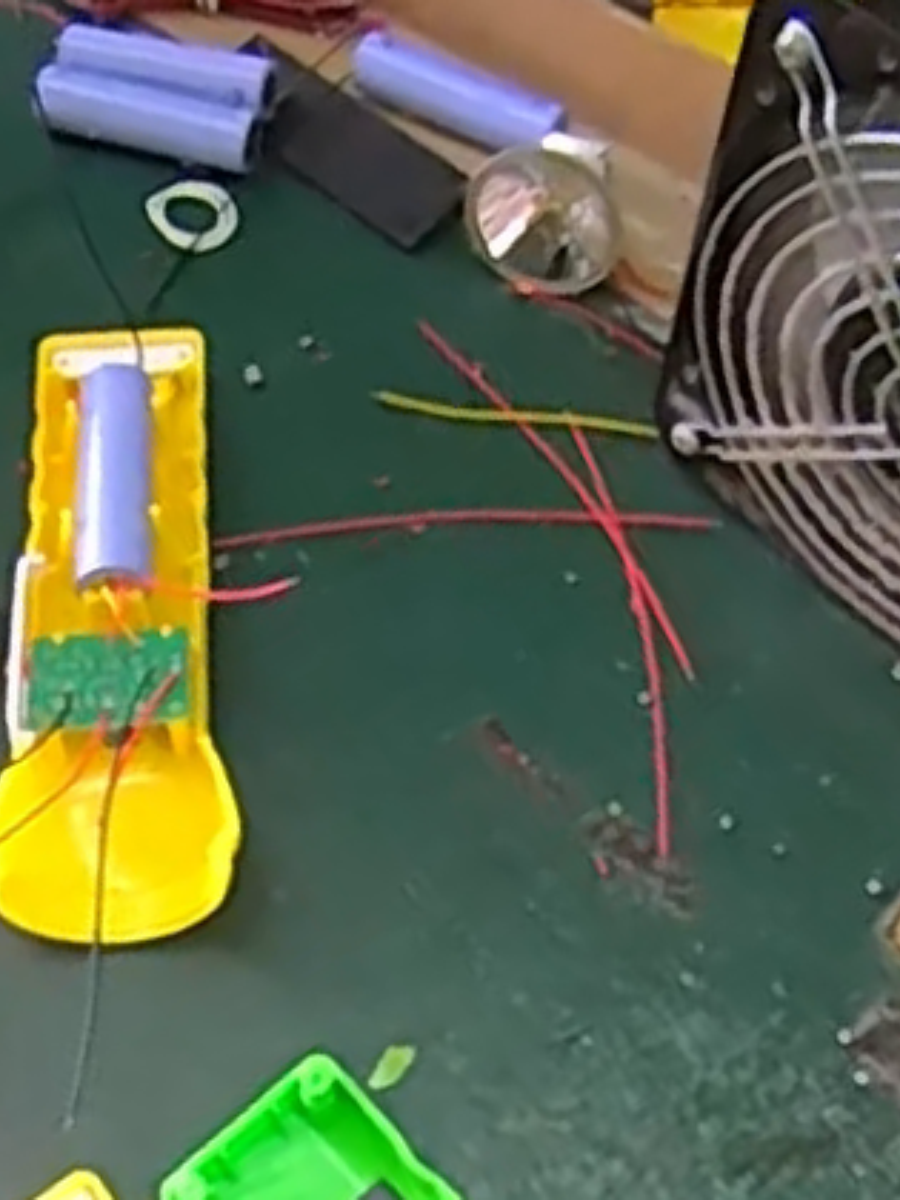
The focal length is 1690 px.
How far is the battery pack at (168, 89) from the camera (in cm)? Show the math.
Edges: (36, 72), (263, 118)
Real span ≈ 6.8 cm
Apparent span = √((263 − 36)² + (118 − 72)²) = 232 px
Depth = focal length × real span ÷ apparent span = 1690 × 6.8 ÷ 232 = 49.5 cm
